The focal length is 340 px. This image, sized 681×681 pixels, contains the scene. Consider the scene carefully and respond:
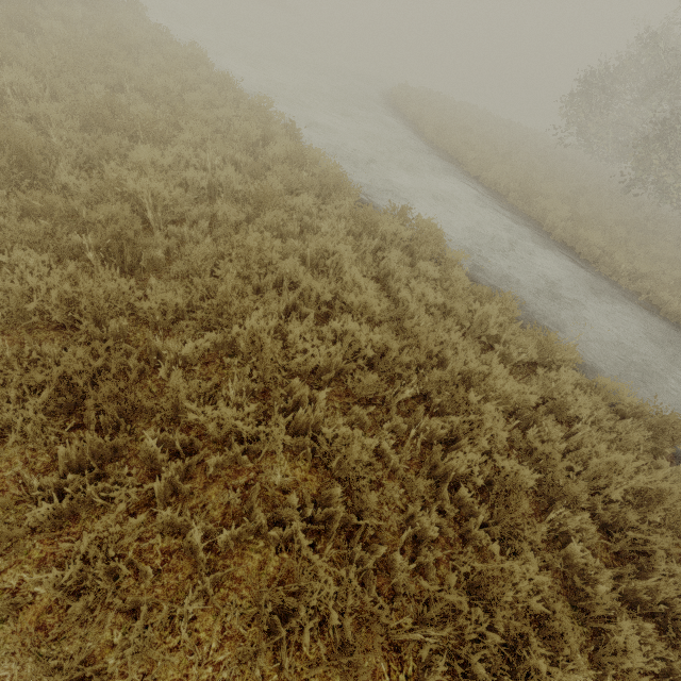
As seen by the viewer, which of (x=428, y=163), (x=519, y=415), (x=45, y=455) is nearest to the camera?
(x=45, y=455)

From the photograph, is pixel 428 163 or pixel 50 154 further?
pixel 428 163

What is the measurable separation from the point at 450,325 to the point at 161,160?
5220 mm

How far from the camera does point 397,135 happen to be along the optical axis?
14.7m

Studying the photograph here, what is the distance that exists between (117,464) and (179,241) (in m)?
3.50

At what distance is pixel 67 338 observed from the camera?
3.42 m

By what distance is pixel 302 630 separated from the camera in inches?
97.0

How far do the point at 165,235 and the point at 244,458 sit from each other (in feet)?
12.2

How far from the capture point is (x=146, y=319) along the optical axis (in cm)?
388

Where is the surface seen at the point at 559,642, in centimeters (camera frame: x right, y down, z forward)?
(189, 261, 295)

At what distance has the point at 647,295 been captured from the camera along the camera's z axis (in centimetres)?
959

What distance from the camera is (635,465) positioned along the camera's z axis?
375 cm

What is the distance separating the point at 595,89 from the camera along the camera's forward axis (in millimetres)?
18297

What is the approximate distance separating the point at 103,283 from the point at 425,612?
4.20m

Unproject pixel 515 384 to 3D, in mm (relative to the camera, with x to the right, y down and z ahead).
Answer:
(2086, 526, 4059)

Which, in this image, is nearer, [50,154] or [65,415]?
[65,415]

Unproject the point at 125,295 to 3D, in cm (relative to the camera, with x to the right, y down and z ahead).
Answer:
(-231, -49, 366)

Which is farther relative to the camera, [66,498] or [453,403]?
[453,403]

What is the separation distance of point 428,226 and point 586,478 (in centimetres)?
513

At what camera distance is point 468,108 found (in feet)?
85.7

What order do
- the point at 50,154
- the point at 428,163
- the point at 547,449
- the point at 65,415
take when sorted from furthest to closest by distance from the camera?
the point at 428,163 → the point at 50,154 → the point at 547,449 → the point at 65,415

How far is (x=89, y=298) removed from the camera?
3.27 metres
